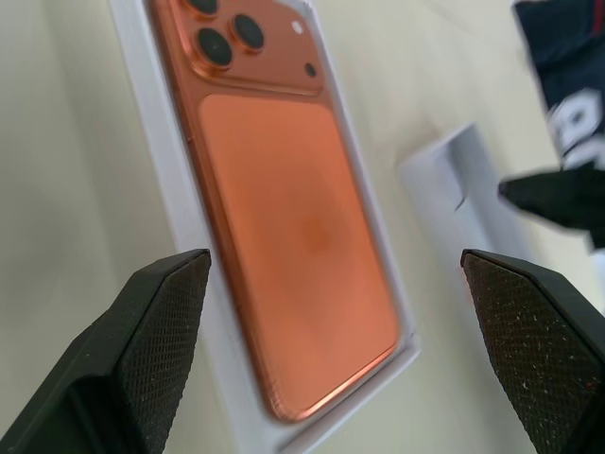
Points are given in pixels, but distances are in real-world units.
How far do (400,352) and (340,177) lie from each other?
0.08m

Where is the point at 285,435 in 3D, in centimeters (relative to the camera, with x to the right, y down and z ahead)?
(-0.5, 6.2, 11.0)

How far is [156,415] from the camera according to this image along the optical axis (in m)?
0.07

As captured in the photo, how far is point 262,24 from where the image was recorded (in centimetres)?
14.2

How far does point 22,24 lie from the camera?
0.384ft

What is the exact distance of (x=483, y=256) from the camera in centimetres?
9.4

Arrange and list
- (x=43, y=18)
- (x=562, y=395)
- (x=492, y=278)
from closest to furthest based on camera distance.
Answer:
(x=562, y=395) < (x=492, y=278) < (x=43, y=18)

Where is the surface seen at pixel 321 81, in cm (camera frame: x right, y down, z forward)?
(0.8, -6.3, 16.1)

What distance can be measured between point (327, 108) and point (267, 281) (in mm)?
84

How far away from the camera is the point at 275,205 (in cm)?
12.4

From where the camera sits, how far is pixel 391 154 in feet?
0.80

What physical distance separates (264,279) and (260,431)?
0.04m

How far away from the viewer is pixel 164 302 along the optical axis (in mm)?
71

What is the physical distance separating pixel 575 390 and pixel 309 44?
15.2 cm

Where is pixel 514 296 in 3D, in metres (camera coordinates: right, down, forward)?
(0.044, 0.014, 0.077)

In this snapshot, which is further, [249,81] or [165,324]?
[249,81]

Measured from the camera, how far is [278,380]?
0.358 feet

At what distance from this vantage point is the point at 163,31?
0.11 metres

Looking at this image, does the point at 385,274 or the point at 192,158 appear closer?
the point at 192,158

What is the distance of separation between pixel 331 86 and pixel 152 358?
0.461 feet

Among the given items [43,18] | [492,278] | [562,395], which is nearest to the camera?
[562,395]

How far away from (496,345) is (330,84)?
128 millimetres

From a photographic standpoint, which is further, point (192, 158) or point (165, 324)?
point (192, 158)
